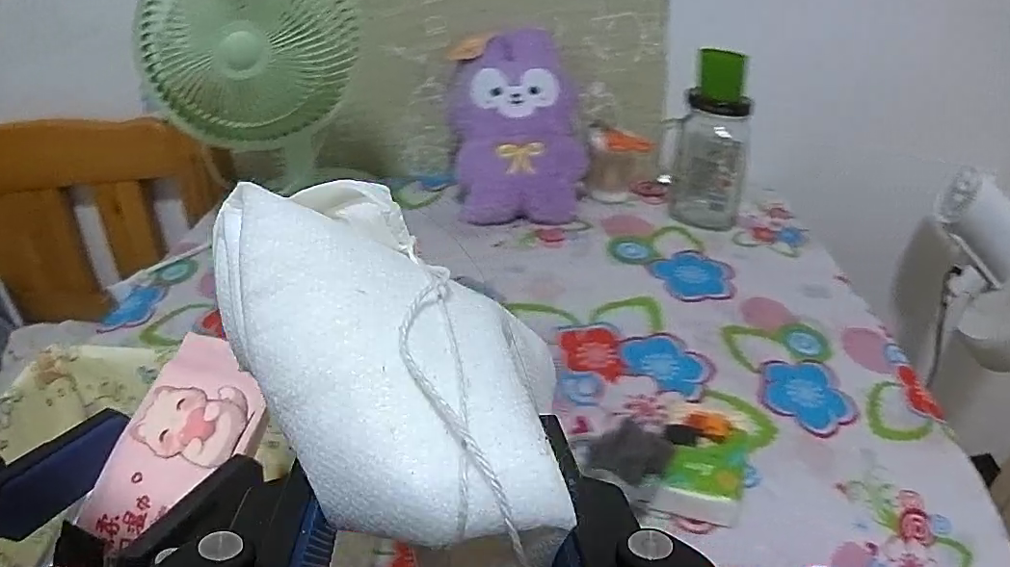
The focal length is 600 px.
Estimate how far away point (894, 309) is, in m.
0.75
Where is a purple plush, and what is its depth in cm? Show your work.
Position in the image: (520, 160)
Endpoints: (458, 137), (573, 122)
Size in pixels = √((573 - 458)² + (137 - 122)²) = 116 px
True size ≈ 12.2 cm
Depth = focal length · true size / size in pixels = 600 · 12.2 / 116 = 63.1 cm
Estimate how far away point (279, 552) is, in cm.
7.8
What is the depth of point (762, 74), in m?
0.62
